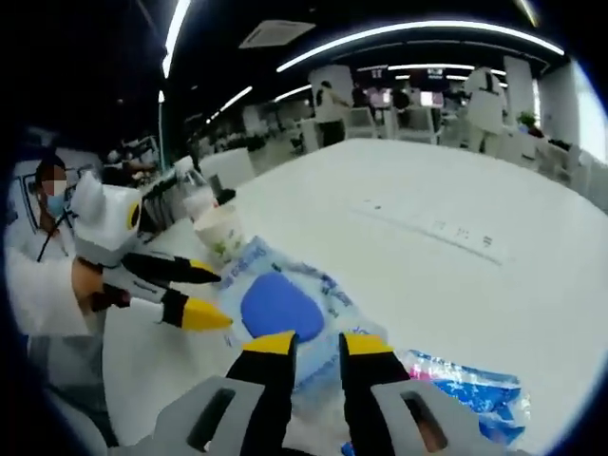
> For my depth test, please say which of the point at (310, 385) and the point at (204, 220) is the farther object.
The point at (204, 220).
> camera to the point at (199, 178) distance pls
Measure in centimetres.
About 27.3cm.
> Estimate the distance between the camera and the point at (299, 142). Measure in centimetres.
About 418.5cm.
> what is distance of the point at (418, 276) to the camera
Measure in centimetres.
About 20.8cm.
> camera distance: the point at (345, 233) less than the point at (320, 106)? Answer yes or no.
Yes.
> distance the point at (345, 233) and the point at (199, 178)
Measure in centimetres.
About 25.0cm.
